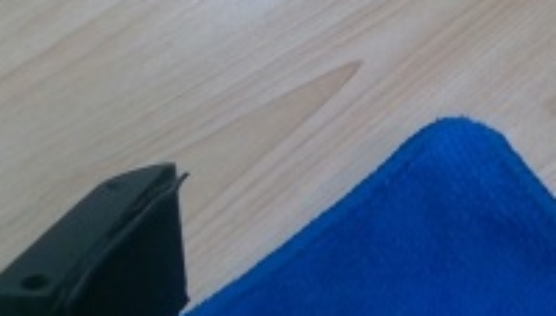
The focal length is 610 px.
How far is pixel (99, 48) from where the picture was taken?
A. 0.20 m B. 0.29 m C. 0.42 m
A
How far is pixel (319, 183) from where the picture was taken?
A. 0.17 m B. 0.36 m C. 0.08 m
A
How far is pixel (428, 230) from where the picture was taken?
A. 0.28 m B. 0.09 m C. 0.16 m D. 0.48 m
C
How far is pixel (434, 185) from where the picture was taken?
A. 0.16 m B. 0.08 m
A
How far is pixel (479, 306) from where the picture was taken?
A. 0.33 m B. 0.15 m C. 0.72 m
B
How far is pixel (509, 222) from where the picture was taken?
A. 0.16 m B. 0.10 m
A
